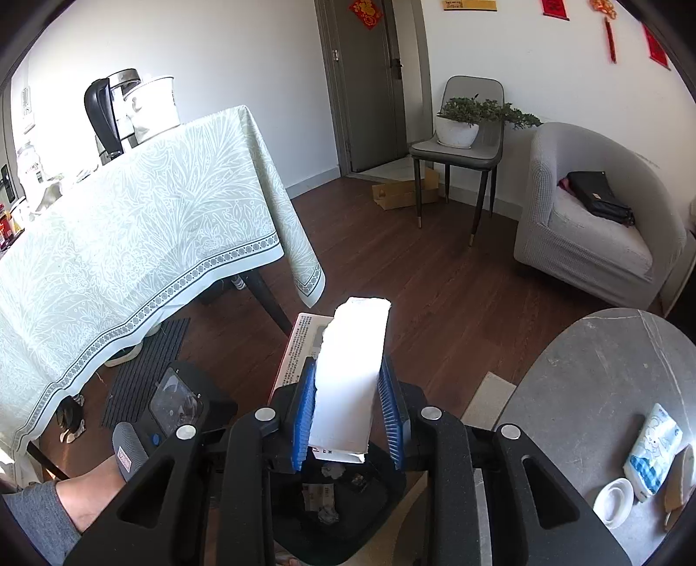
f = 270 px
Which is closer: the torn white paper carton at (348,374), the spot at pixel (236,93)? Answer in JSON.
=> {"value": "torn white paper carton at (348,374)"}
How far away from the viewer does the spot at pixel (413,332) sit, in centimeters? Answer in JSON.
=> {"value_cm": 86.1}
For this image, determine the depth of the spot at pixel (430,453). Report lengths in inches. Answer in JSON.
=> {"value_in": 2.5}
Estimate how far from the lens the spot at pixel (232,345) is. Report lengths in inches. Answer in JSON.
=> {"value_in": 35.6}
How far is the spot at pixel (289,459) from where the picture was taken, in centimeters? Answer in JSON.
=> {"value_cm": 6.1}
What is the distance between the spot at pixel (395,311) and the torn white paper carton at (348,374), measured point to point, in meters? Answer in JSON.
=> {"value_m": 0.855}
